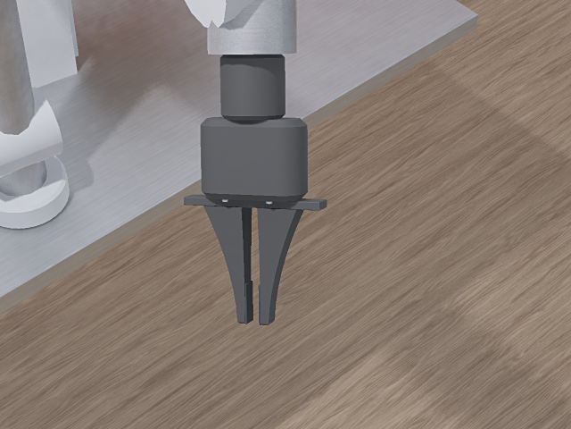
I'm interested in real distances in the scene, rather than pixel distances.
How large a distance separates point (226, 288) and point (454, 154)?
2.048 ft

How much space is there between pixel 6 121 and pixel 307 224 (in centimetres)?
123.1

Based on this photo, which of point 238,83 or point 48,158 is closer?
point 238,83

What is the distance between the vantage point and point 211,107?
1.562 m

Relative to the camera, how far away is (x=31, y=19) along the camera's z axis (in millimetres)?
1505

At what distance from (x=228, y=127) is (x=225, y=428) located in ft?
4.498

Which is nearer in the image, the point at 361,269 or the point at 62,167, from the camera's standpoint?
the point at 62,167

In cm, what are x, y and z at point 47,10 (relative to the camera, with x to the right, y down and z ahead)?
(-29.9, -25.6, 151.0)

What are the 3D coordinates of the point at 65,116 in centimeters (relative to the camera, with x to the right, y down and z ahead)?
(-28.3, -12.6, 154.5)

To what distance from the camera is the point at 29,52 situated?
5.044ft

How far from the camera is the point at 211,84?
159.4cm

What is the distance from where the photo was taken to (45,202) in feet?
4.582

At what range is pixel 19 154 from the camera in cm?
134.1

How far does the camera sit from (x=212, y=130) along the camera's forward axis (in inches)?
33.78

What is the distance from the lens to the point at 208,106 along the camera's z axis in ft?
5.130

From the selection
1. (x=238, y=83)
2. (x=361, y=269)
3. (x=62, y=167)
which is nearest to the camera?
(x=238, y=83)

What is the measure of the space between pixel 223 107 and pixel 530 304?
5.286ft

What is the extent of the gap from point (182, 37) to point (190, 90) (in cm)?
11.1

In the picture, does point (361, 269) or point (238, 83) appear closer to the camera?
point (238, 83)

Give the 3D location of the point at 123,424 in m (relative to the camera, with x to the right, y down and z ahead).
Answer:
(-0.290, 0.375, 2.151)

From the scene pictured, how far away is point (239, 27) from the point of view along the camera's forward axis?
826 millimetres

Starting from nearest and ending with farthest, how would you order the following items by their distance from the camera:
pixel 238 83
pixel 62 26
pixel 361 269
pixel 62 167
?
pixel 238 83 < pixel 62 167 < pixel 62 26 < pixel 361 269

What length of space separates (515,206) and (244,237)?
68.45 inches
